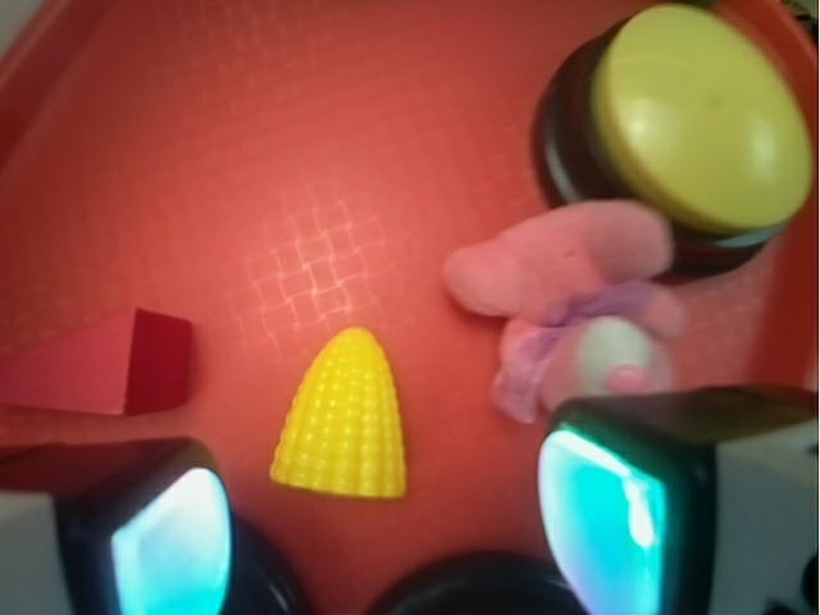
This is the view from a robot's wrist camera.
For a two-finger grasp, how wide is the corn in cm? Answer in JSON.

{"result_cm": 2.9}

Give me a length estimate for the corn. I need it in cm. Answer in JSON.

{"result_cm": 4.2}

